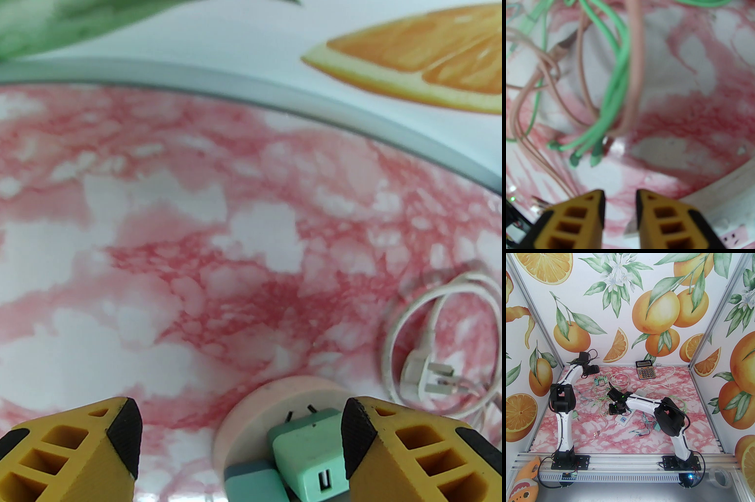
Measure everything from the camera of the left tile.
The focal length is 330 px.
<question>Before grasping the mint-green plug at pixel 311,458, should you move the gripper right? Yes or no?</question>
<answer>yes</answer>
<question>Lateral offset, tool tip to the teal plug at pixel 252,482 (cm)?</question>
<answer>1.1 centimeters to the right</answer>
